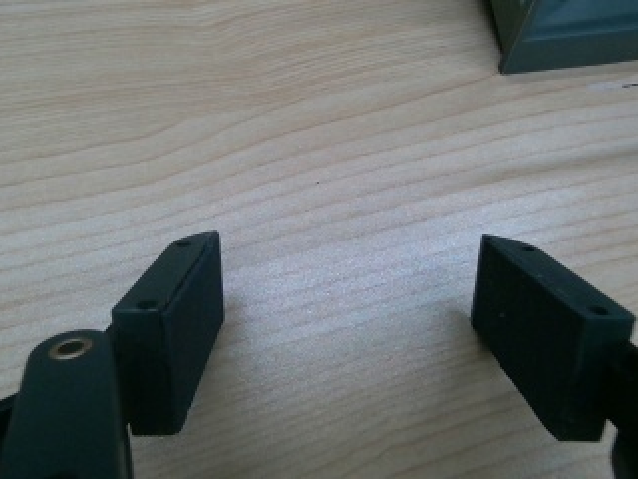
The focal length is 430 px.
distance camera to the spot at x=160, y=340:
6.4 centimeters
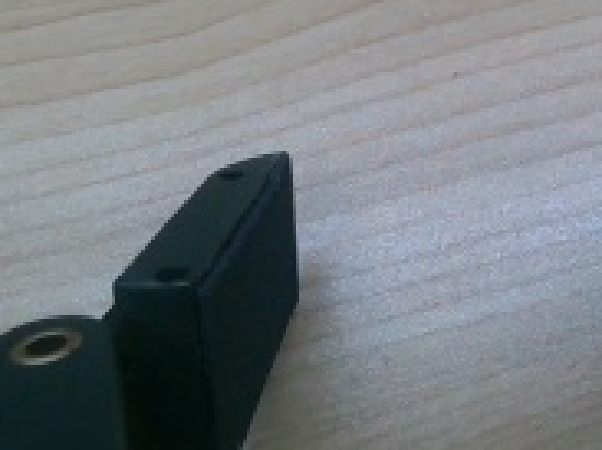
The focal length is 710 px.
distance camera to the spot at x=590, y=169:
11.2 centimeters
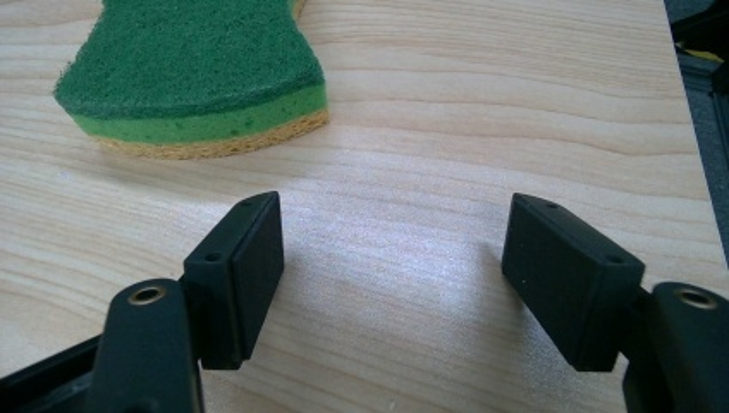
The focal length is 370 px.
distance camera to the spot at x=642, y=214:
11.6 centimeters
